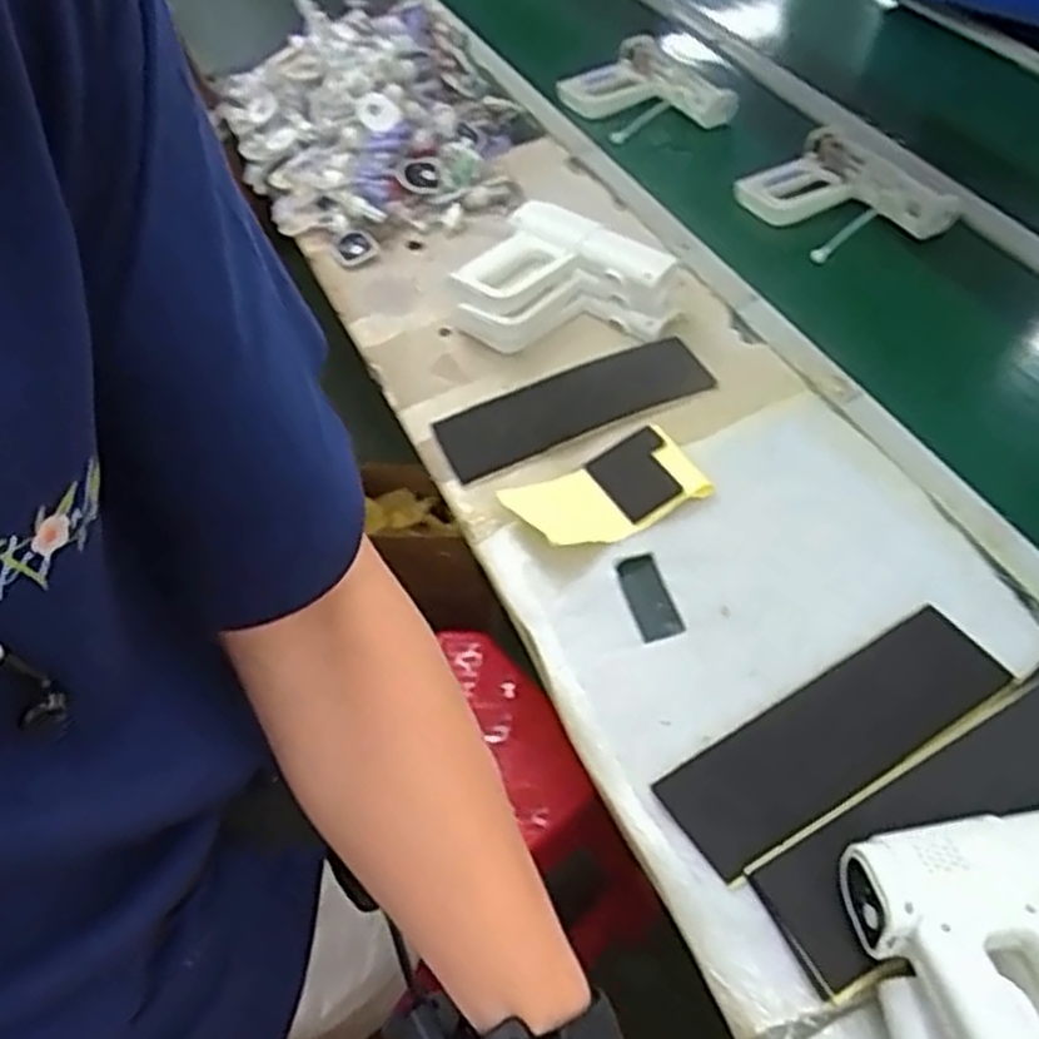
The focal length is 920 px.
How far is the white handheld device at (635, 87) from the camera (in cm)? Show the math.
Endpoints: (556, 84), (738, 104)
Real size ≈ 27.7 cm
Size in the image = √((738 − 556)² + (104 − 84)²) = 183 px
Depth = focal length × real size ÷ size in the image = 920 × 27.7 ÷ 183 = 139.3 cm
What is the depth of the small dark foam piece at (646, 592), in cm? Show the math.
Endpoints: (630, 557), (666, 638)
Real size ≈ 8.1 cm
Size in the image = √((666 − 630)² + (638 − 557)²) = 89 px
Depth = focal length × real size ÷ size in the image = 920 × 8.1 ÷ 89 = 83.7 cm
